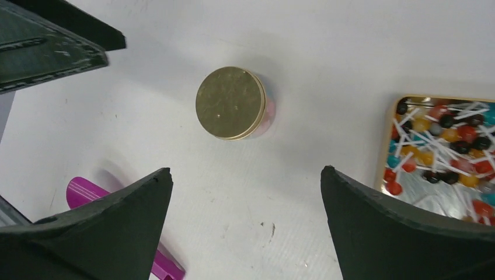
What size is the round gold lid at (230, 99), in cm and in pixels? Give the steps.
Physical span ~ 8.0 cm
Edges: (221, 137), (239, 68)
Span in the image = sqrt((239 - 221)**2 + (137 - 68)**2) = 71 px
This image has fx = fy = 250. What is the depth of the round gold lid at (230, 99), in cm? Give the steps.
Depth = focal length * physical span / span in the image = 250 * 8.0 / 71 = 28.2 cm
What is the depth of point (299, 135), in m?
0.320
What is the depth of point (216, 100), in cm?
28.8
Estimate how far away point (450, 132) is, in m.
0.252
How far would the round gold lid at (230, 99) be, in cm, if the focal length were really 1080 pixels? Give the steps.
Depth = focal length * physical span / span in the image = 1080 * 8.0 / 71 = 121.7 cm
